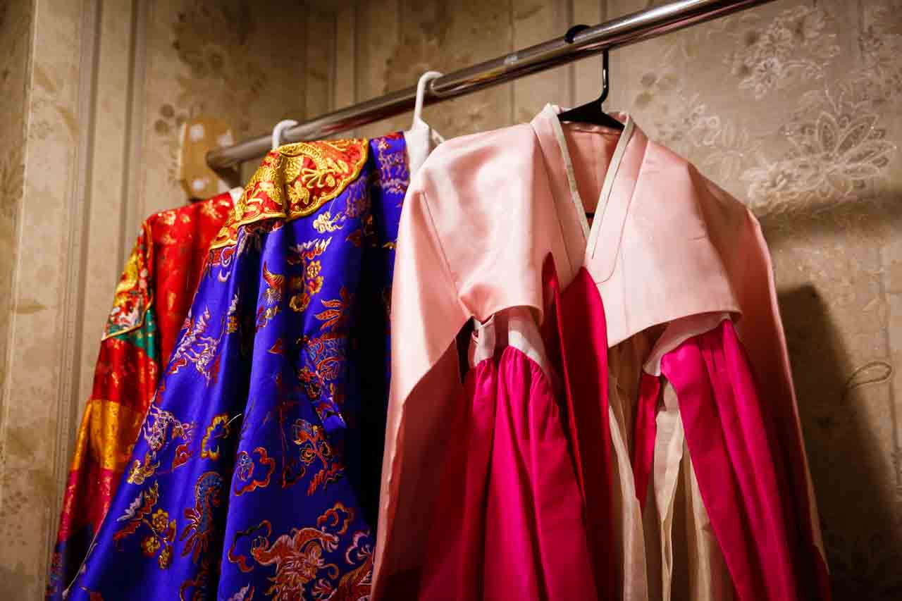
Not the pixel distance, the real one: how far is the white plastic hanger at (x=421, y=96) from the black hanger at (x=593, y=106)?
1) 0.74 m 2) 0.42 m 3) 0.24 m
Answer: 3) 0.24 m
